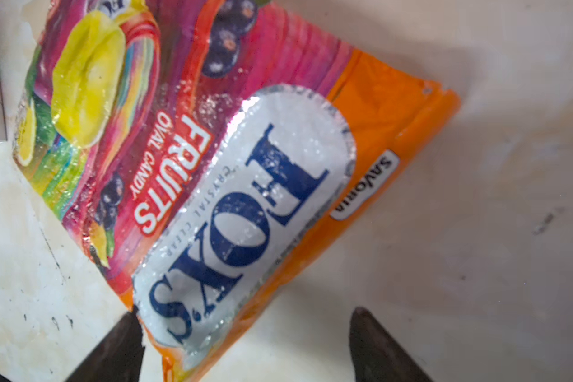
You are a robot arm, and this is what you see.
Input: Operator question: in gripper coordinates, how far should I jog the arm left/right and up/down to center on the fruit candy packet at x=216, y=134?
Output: left 0.006 meters / up 0.055 meters
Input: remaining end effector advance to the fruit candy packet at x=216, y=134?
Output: 0.013 meters
